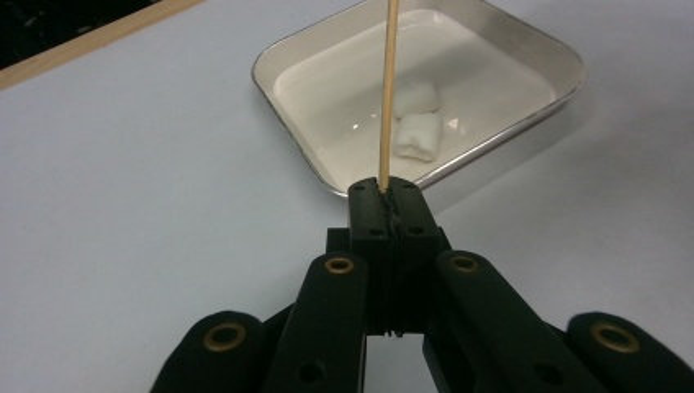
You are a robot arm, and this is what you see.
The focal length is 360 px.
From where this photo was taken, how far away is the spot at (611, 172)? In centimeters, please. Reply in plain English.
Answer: The camera is separated from the spot at (611, 172) by 16.5 cm.
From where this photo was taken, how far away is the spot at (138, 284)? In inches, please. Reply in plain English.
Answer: The distance between the lens and the spot at (138, 284) is 7.0 in.
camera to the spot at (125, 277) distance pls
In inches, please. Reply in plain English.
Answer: Along the camera's viewing axis, the spot at (125, 277) is 7.1 in out.
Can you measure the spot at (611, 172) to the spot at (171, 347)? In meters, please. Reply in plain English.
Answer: The distance separating the spot at (611, 172) and the spot at (171, 347) is roughly 0.216 m.
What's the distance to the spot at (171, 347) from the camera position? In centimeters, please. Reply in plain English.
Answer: The distance from the camera to the spot at (171, 347) is 15.6 cm.
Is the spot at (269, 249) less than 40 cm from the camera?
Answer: yep
